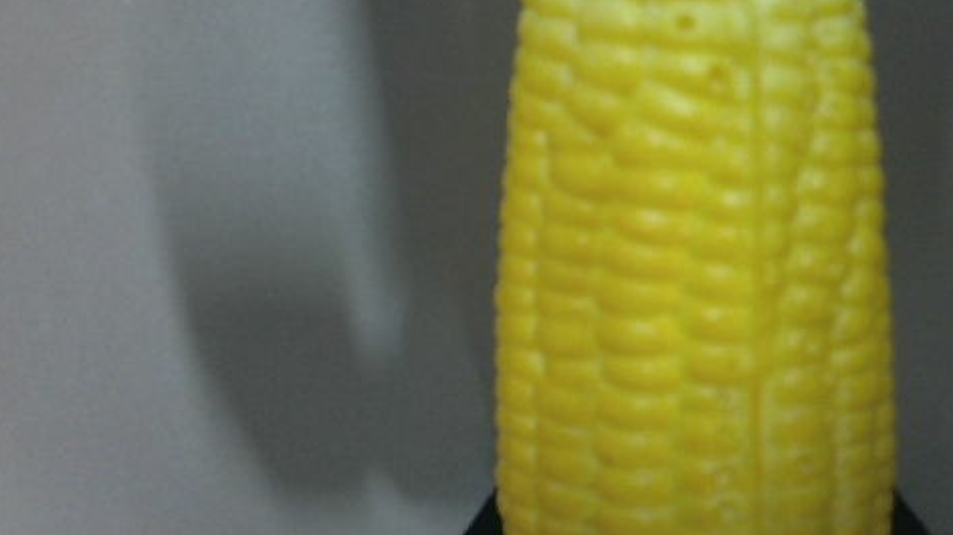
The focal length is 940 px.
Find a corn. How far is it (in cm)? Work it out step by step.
Position in the image: (695, 469)
Edge pixels: (509, 151), (879, 151)
Size in pixels = 879 - 509 = 370 px
Physical size ≈ 4.0 cm
Distance from the camera = focal length * physical size / size in pixels = 940 * 4.0 / 370 = 10.2 cm
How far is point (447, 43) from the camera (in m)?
0.136
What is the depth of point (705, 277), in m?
0.094
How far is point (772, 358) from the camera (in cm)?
9.5
